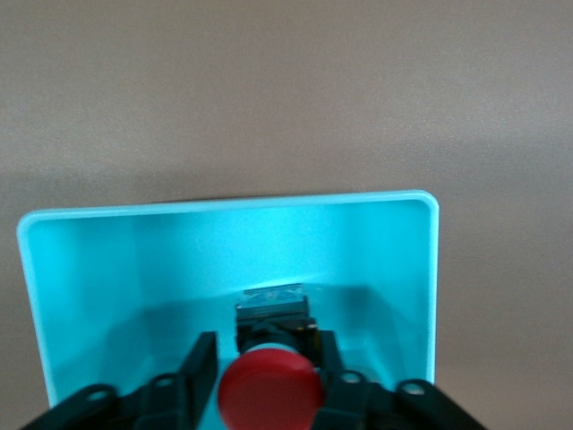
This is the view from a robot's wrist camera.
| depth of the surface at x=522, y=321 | 205 millimeters |
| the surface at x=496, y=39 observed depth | 178 millimeters |
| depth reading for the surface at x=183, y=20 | 170 millimeters |
